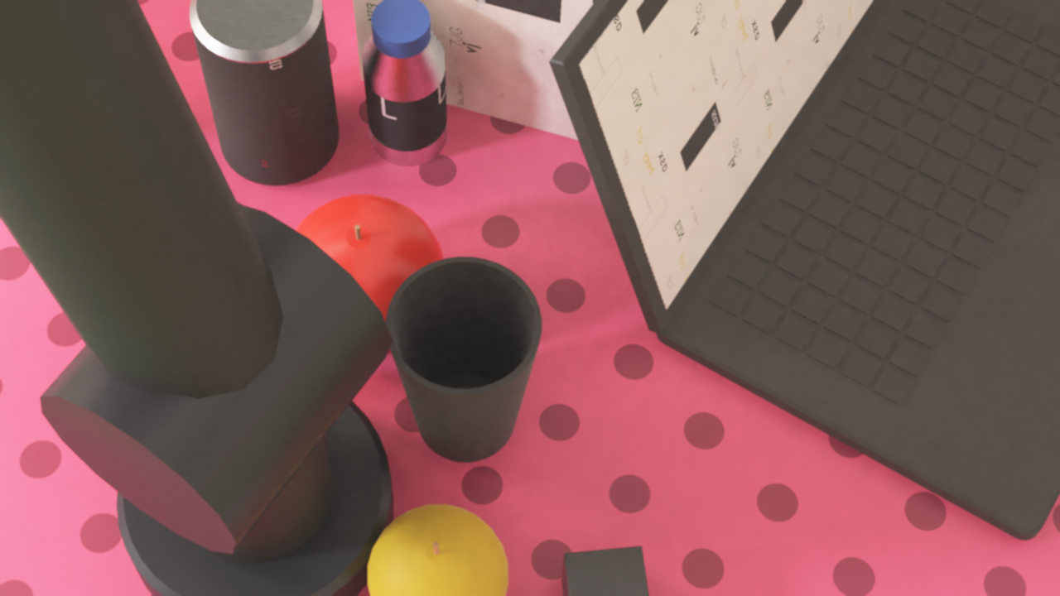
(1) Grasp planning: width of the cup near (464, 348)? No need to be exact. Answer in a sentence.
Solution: The breadth of the cup near (464, 348) is about 7 centimeters.
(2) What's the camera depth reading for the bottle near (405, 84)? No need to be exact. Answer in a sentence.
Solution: The camera is separated from the bottle near (405, 84) by 91 centimeters.
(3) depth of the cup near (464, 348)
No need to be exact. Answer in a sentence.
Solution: Seen from the camera, the cup near (464, 348) lies at a depth of 89 centimeters.
